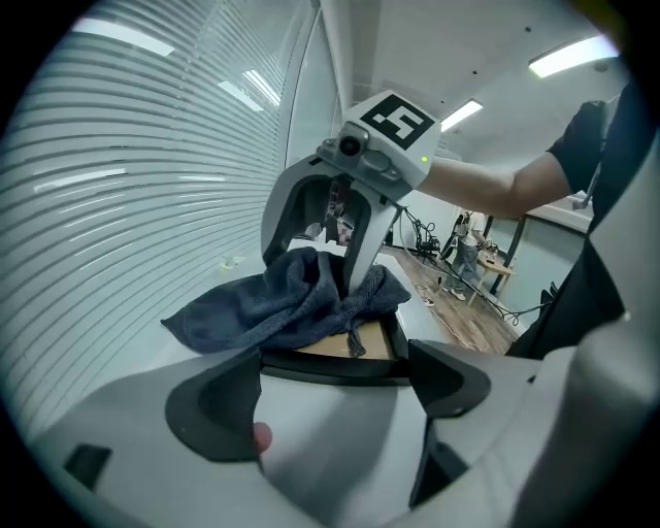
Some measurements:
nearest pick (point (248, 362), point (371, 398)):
Point (248, 362)
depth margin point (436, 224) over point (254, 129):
2781 mm
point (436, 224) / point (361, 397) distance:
4061 mm
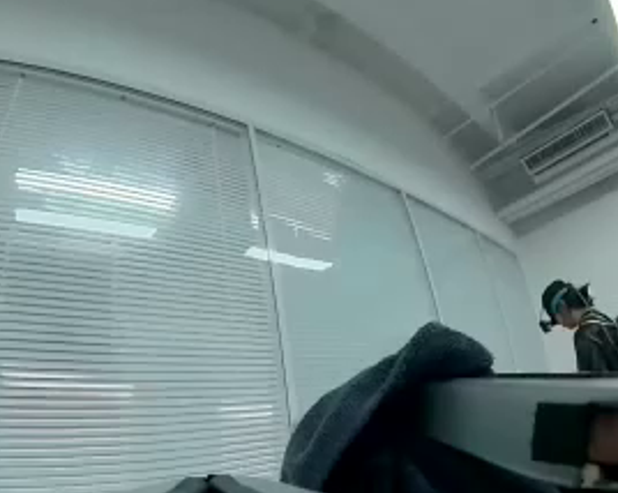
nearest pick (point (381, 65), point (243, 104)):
Point (243, 104)
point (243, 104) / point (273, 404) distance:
1268 mm
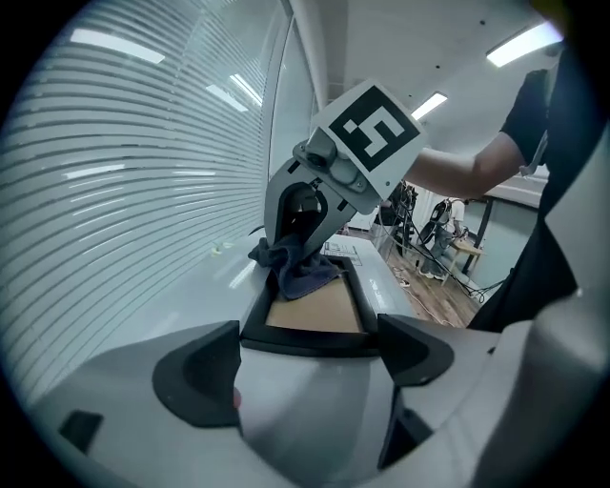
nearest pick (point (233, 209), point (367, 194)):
Point (367, 194)
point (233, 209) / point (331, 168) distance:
485 mm
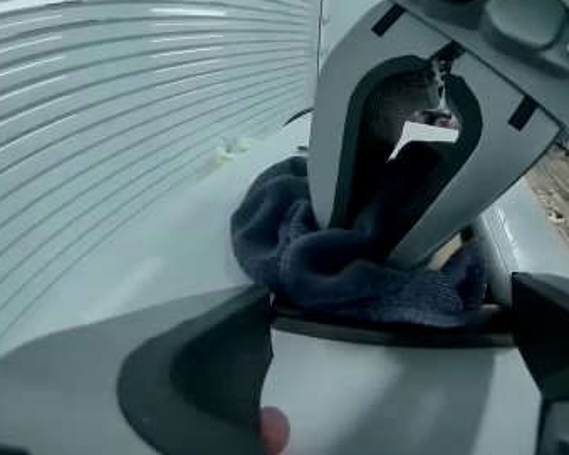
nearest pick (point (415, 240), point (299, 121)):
Point (415, 240)
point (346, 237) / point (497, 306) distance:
70 mm
